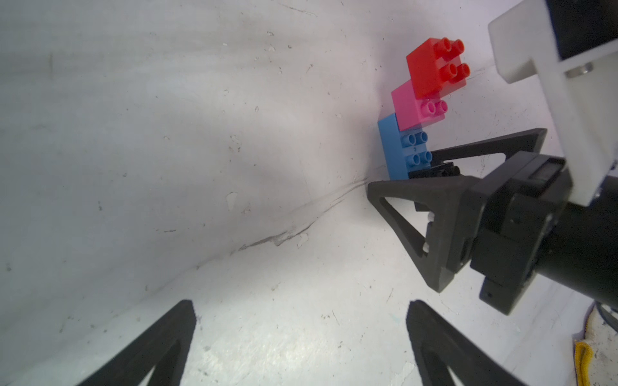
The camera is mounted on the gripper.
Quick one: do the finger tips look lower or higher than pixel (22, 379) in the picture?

The finger tips are higher in the picture.

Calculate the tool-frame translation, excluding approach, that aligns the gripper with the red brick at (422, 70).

To line the gripper up with the red brick at (422, 70) in its own frame, it should move 3.4 inches right and 3.5 inches up.

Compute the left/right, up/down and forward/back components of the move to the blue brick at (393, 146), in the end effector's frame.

Go 3.0 inches right, 1.4 inches up and 4.7 inches forward.

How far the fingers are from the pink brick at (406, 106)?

6.2 inches away.

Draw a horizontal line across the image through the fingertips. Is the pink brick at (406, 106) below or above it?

In the image, the pink brick at (406, 106) is above the fingertips.

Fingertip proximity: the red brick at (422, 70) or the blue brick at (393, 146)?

Closer one's the blue brick.

